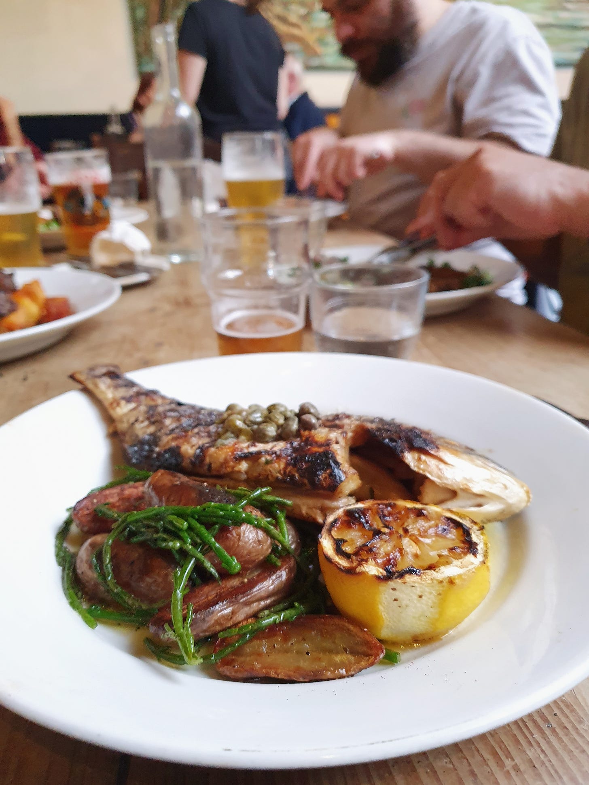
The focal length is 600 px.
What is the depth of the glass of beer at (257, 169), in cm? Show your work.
Endpoints: (253, 131), (253, 206)
Real size: about 9.4 cm
Size in the image = 206 - 131 = 75 px
Depth = focal length * real size / size in the image = 600 * 9.4 / 75 = 75.2 cm
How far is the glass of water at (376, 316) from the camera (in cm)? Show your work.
Endpoints: (310, 310), (424, 310)
Real size: about 8.0 cm
Size in the image = 424 - 310 = 114 px
Depth = focal length * real size / size in the image = 600 * 8.0 / 114 = 42.1 cm
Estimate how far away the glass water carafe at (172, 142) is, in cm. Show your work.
Endpoints: (163, 23), (182, 260)
Real size: about 31.4 cm
Size in the image = sqrt((182 - 163)^2 + (260 - 23)^2) = 238 px
Depth = focal length * real size / size in the image = 600 * 31.4 / 238 = 79.2 cm
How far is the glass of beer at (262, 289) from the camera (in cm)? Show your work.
Endpoints: (255, 208), (255, 352)
Real size: about 11.0 cm
Size in the image = 352 - 208 = 144 px
Depth = focal length * real size / size in the image = 600 * 11.0 / 144 = 45.8 cm
